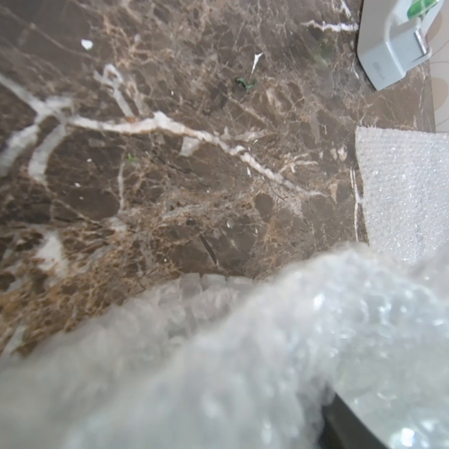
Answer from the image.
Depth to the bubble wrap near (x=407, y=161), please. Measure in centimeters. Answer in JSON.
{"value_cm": 28.5}
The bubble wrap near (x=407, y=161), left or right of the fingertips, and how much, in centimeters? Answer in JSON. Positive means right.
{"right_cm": 23.5}
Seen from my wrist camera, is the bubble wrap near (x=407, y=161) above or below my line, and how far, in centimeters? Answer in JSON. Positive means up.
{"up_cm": 1.9}
